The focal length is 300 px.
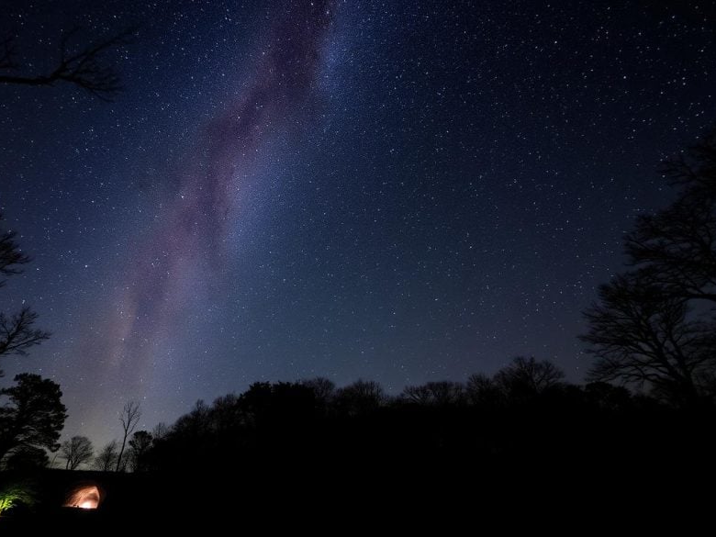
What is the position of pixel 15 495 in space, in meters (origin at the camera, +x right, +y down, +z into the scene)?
(-22.93, 15.13, 16.99)

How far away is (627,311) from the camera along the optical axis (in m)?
14.5

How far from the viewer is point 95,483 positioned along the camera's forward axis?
24.5 meters

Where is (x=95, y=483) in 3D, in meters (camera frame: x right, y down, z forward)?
(-24.15, 19.66, 24.46)

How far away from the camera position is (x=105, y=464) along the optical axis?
156 ft

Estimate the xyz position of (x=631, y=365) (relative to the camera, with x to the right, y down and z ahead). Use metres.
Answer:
(11.15, 4.09, 14.73)

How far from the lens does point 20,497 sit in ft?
57.0

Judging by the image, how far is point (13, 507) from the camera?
1798 cm

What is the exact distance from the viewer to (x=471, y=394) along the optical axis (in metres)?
45.7

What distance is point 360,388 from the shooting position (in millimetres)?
51413

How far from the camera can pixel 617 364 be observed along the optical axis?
1474 centimetres

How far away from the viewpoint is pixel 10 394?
23736 millimetres
